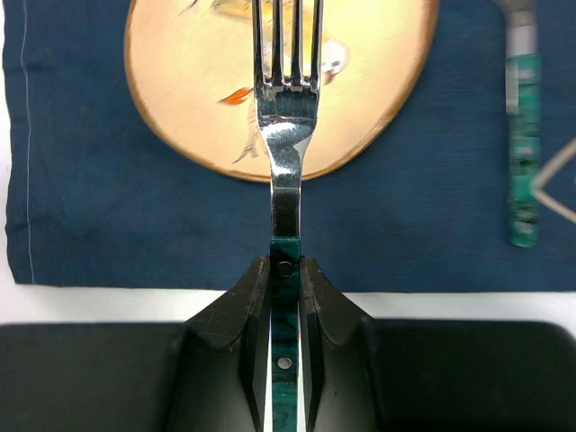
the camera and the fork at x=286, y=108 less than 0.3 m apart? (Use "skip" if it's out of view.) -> Yes.
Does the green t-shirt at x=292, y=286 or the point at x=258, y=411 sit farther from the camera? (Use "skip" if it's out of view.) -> skip
